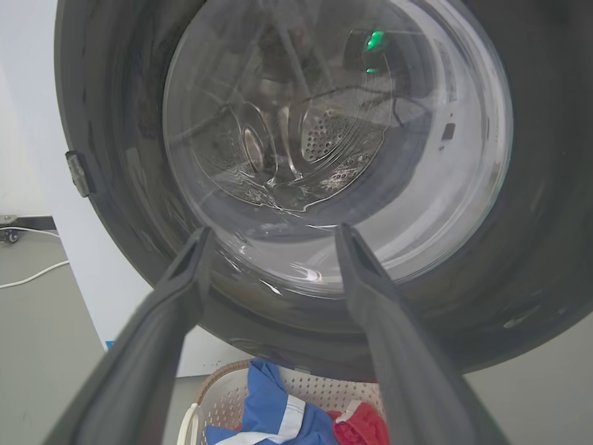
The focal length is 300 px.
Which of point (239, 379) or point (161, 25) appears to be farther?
point (239, 379)

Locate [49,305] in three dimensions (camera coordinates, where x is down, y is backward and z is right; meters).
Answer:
(0.205, -0.725, -0.613)

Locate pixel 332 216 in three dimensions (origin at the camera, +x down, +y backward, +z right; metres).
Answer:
(-0.009, -0.450, 0.052)

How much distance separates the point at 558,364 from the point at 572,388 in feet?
0.19

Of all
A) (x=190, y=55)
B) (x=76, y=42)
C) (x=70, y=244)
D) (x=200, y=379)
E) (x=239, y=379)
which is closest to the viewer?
(x=76, y=42)

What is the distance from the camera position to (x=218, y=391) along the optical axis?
0.44 m

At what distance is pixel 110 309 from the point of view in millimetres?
447

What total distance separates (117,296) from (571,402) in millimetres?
861

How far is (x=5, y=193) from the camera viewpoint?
89.9 cm

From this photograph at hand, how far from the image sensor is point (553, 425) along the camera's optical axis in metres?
0.55

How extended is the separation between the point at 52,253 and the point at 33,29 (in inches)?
33.64

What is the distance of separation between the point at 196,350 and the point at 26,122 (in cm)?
41.0

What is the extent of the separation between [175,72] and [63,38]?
0.10 meters

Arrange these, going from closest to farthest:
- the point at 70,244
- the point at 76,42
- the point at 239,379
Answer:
the point at 76,42 → the point at 70,244 → the point at 239,379

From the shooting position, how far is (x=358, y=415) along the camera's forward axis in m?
0.45

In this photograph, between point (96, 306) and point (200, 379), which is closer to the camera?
point (96, 306)

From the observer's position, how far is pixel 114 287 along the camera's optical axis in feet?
1.40

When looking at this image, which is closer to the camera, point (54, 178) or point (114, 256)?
point (54, 178)

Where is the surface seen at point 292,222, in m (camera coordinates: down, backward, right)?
(0.000, -0.442, -0.006)

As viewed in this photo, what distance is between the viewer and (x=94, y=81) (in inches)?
10.43

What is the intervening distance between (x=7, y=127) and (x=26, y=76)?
0.76m

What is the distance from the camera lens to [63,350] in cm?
62.6

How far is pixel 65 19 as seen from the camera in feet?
0.77
